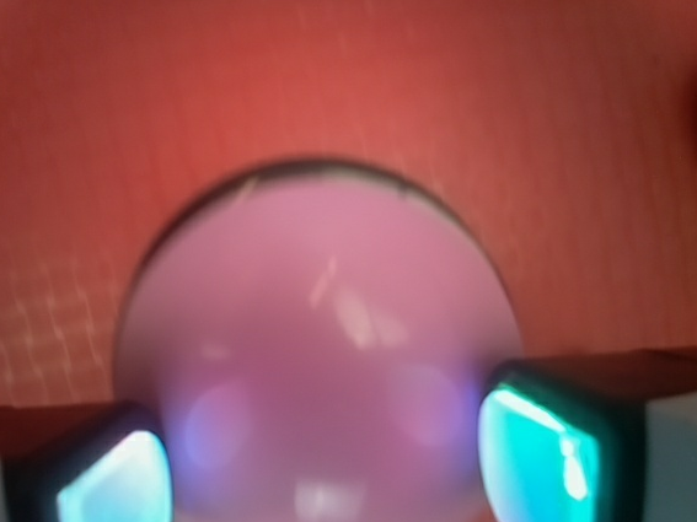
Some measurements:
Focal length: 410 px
range to the point at [508, 243]	99 millimeters.
range to the point at [130, 171]	90 millimeters.
range to the point at [438, 90]	97 millimeters.
range to the point at [119, 246]	90 millimeters.
